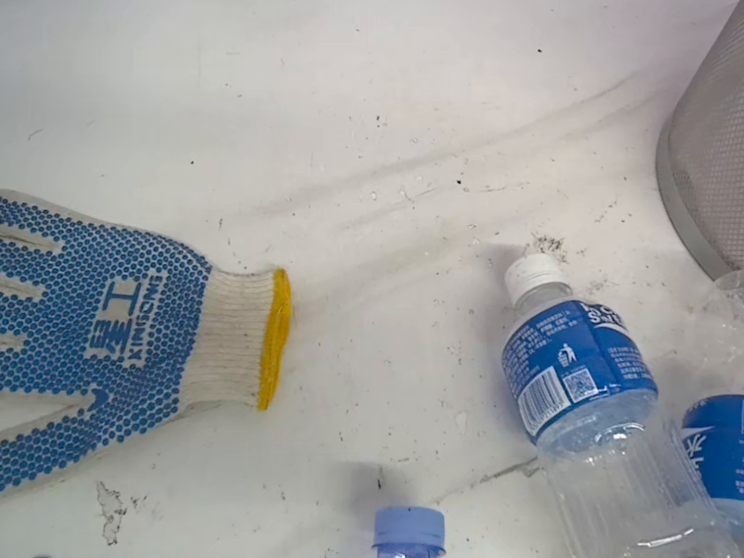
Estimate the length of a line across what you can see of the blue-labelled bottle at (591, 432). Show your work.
True size: about 5.7 cm
Edge pixels: (540, 457), (657, 400)
Size in the image = sqrt((657 - 540)^2 + (457 - 400)^2) = 130 px
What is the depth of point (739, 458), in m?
0.26
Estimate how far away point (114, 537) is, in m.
0.28
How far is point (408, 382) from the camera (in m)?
0.33
